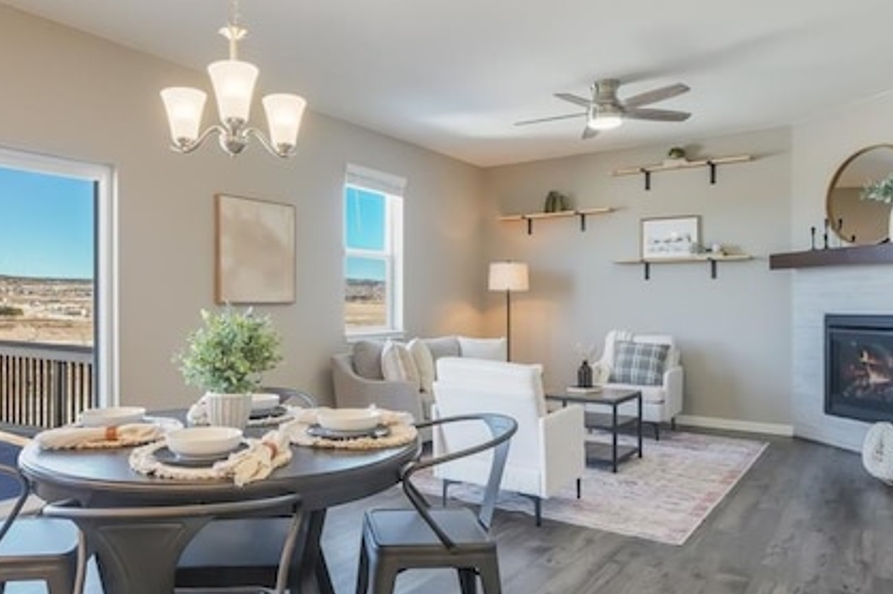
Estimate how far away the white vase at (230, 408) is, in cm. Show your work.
Opposite edges: (205, 410), (251, 410)
True size ≈ 14.8 cm
Size in the image = 251 − 205 = 46 px
Focal length ≈ 670 px
Depth = focal length × true size ÷ size in the image = 670 × 14.8 ÷ 46 = 215.6 cm
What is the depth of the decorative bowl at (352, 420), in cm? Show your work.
Opposite edges: (316, 420), (381, 420)
True size ≈ 20.2 cm
Size in the image = 381 − 316 = 65 px
Depth = focal length × true size ÷ size in the image = 670 × 20.2 ÷ 65 = 208.2 cm
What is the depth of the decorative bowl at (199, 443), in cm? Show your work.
Opposite edges: (164, 442), (242, 442)
True size ≈ 20.4 cm
Size in the image = 242 − 164 = 78 px
Depth = focal length × true size ÷ size in the image = 670 × 20.4 ÷ 78 = 175.2 cm
